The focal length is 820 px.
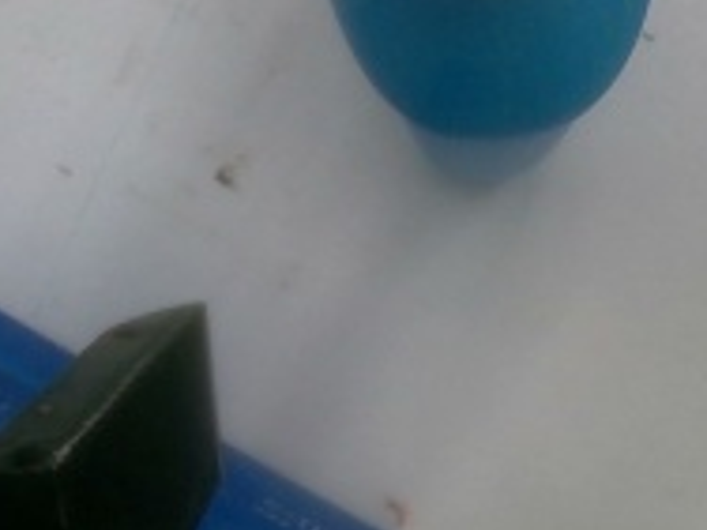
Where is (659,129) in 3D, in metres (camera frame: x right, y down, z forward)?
(0.104, -0.046, 0.272)

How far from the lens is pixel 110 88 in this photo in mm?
295

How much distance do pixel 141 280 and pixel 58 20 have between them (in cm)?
9.3

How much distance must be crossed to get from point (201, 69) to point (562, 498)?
0.20 metres

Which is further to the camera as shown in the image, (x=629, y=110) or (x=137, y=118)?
(x=137, y=118)

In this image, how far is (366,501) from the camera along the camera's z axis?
0.970 ft

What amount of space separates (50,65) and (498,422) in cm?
20.1

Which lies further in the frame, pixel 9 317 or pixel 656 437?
pixel 9 317

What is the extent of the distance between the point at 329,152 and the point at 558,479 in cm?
14.3

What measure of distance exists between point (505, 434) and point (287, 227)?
0.11 metres

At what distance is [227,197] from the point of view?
29.3 cm

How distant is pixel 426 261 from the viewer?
11.24 inches

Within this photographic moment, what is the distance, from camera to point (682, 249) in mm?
274

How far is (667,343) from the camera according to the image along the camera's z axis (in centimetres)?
27.7

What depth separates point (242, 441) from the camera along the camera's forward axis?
0.30 meters

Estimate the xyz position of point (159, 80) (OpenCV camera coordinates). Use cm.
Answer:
(-6.6, -6.3, 29.3)

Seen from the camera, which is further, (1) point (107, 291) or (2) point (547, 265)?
(1) point (107, 291)

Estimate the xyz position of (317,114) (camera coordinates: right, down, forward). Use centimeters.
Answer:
(-1.2, -5.1, 28.7)

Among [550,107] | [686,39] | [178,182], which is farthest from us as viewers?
[178,182]

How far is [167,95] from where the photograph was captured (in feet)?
0.96

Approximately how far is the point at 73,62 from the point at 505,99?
0.710 feet

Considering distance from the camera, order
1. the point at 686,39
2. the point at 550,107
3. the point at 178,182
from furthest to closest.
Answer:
the point at 178,182, the point at 686,39, the point at 550,107

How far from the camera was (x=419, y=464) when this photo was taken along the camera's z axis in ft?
0.96
